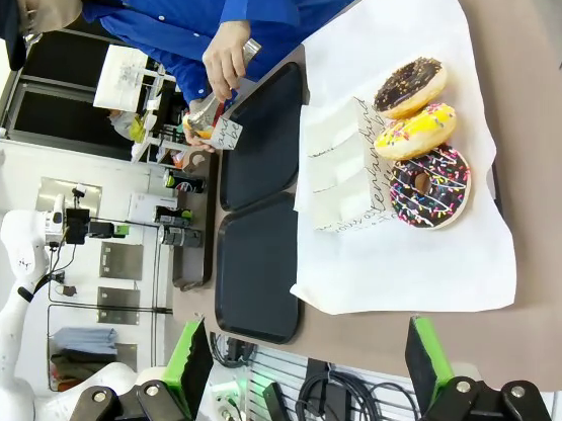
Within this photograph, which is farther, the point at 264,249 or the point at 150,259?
the point at 150,259

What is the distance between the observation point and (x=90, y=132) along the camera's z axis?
3.11m

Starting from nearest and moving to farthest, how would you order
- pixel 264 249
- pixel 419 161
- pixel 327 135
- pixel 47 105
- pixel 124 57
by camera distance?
pixel 419 161
pixel 327 135
pixel 264 249
pixel 124 57
pixel 47 105

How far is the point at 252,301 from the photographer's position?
0.68 metres

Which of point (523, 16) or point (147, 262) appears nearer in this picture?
point (523, 16)

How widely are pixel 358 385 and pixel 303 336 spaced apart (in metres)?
0.17

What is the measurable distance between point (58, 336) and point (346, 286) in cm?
308.4

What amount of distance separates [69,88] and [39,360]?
8.251 feet

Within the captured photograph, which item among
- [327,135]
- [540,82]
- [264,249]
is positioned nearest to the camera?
[540,82]

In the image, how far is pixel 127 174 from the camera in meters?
3.19

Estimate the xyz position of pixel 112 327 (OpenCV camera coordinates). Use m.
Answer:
(-1.466, 1.000, 2.874)

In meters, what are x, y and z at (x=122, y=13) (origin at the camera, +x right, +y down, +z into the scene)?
(-0.342, -0.424, 0.666)

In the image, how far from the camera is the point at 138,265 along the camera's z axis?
308.3cm

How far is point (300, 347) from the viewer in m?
0.55

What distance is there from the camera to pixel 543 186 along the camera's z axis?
279 millimetres

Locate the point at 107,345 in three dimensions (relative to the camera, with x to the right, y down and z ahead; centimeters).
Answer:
(-150.2, 114.8, 280.3)

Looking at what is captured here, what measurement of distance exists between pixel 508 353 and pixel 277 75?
0.62m

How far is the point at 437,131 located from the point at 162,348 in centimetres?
323.2

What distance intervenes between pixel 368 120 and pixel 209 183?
539mm

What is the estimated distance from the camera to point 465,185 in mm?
324

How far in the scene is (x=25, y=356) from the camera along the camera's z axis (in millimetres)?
2448

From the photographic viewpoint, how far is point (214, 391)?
3.528 ft

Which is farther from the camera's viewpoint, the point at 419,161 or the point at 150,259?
the point at 150,259
